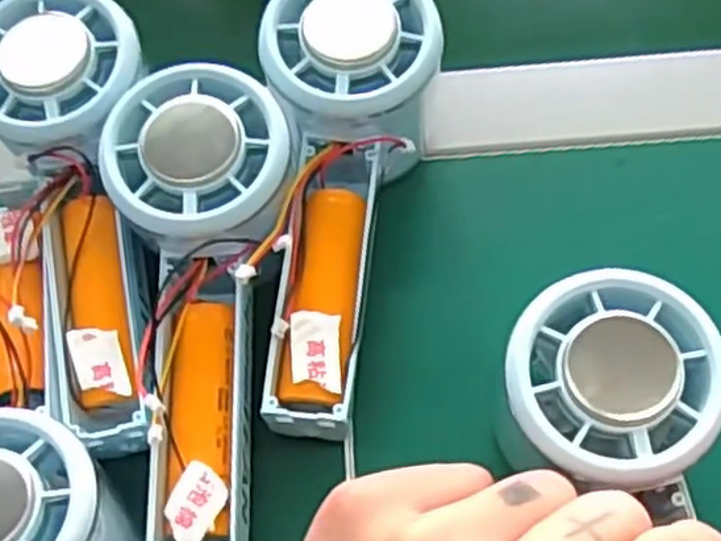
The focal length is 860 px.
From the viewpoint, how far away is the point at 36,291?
0.277m

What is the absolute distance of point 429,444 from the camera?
11.46 inches

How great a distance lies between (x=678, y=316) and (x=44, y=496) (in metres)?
0.173

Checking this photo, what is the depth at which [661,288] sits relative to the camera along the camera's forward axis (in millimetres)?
232

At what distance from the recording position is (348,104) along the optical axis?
281mm

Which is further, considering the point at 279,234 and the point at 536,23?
the point at 536,23

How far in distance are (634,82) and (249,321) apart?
0.640 ft

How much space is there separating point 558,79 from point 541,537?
0.221 m

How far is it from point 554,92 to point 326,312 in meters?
0.145

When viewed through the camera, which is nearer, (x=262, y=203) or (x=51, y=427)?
(x=51, y=427)

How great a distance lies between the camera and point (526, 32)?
120.8cm

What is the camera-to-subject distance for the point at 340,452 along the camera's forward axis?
0.919 feet

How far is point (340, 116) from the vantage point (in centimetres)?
28.3

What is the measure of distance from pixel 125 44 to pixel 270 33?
4.7 centimetres

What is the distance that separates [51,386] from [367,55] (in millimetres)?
142

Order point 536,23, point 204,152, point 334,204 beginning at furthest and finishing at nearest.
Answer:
point 536,23, point 334,204, point 204,152

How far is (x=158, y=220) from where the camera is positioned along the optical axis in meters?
0.262

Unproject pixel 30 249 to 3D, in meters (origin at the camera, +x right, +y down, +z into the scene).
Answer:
(-0.107, -0.006, 0.284)

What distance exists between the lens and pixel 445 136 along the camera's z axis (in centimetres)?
33.2

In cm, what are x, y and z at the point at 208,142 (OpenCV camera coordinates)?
(-4.6, -3.8, 26.4)

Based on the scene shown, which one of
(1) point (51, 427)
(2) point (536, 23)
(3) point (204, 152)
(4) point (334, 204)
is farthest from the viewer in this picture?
(2) point (536, 23)

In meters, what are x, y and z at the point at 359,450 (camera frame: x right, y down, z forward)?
(0.000, 0.059, 0.280)

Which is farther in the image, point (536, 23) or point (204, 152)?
point (536, 23)
